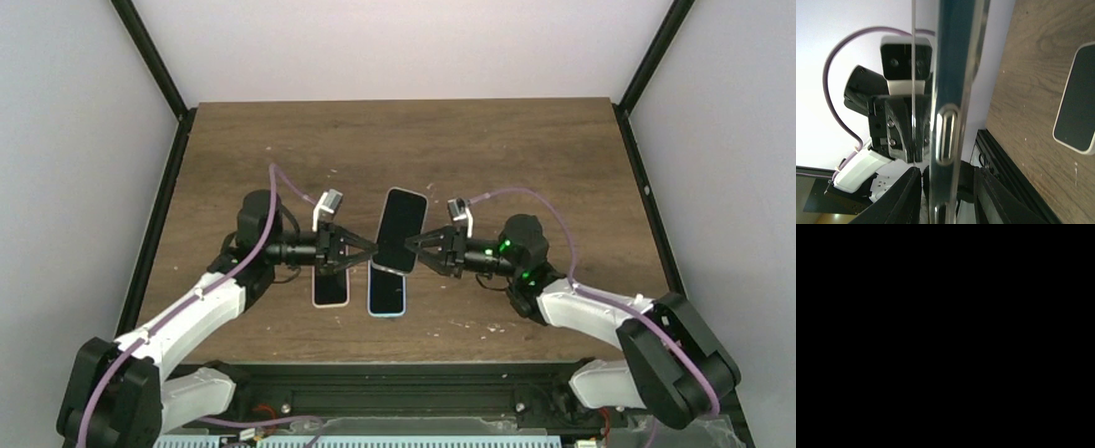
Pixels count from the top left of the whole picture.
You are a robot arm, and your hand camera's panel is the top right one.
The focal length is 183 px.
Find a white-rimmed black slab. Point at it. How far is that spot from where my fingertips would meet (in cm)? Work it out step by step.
Where the fingertips would meet: pixel (947, 177), depth ≈ 9.5 cm
White-rimmed black slab: pixel (1076, 100), depth ≈ 26.5 cm
Ahead = object depth − fingertip depth = 26.5 − 9.5 = 17.0 cm
Right of the fingertips ≈ 19.3 cm
Down from the fingertips ≈ -5.2 cm
Straight-line distance = √(ahead² + right² + down²) = √(17.0² + 19.3² + (-5.2)²) = 26.2 cm
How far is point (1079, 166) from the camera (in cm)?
25.6
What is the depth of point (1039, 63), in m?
0.40
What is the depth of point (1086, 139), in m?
0.24
